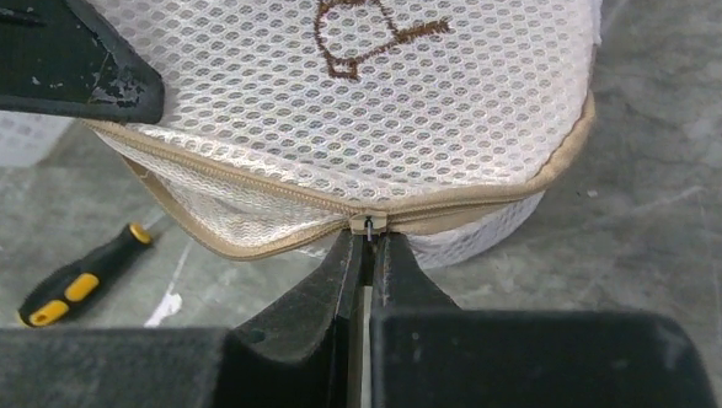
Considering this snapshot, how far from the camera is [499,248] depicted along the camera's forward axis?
10.14 inches

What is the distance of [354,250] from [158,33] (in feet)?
0.291

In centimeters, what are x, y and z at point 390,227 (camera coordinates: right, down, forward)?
(0.8, 0.6, 13.7)

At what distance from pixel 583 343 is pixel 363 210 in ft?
0.349

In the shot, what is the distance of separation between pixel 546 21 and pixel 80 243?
0.322m

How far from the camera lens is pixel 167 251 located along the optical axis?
1.083 ft

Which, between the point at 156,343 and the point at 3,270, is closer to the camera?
the point at 156,343

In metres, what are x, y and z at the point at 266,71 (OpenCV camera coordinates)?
(-0.027, -0.038, 0.153)

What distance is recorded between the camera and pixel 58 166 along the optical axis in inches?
15.19

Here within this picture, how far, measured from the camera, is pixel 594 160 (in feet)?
0.827

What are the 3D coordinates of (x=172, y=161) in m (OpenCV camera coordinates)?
(-0.051, -0.012, 0.148)

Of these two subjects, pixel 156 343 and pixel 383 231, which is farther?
pixel 383 231

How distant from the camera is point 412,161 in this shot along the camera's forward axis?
14.9 cm

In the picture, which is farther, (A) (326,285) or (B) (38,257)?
(B) (38,257)

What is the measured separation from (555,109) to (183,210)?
114 mm

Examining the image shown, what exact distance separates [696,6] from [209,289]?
0.301 meters

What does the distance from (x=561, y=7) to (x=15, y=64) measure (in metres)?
0.152

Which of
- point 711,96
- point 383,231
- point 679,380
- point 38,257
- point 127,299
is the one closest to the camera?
point 679,380

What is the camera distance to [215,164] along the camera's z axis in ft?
0.477

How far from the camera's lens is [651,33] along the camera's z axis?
25.8cm

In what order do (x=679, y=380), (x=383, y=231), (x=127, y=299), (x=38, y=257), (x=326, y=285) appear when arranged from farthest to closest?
(x=38, y=257)
(x=127, y=299)
(x=383, y=231)
(x=326, y=285)
(x=679, y=380)

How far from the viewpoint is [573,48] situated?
6.07 inches

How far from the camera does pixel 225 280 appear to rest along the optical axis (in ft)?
1.016
